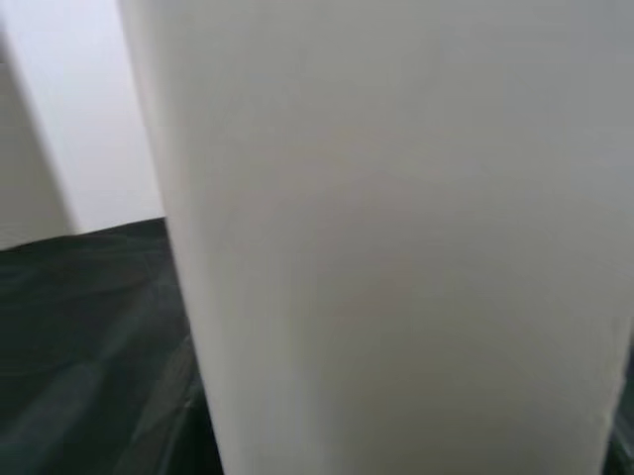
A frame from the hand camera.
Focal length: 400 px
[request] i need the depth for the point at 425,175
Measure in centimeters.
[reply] I'd estimate 6 cm.
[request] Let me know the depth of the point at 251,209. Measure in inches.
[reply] 3 in or so.
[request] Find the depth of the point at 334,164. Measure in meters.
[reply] Maybe 0.06 m.
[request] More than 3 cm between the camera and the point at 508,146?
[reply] yes
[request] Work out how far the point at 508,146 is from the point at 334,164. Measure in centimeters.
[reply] Straight line: 3 cm.
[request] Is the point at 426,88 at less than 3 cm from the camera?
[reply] no
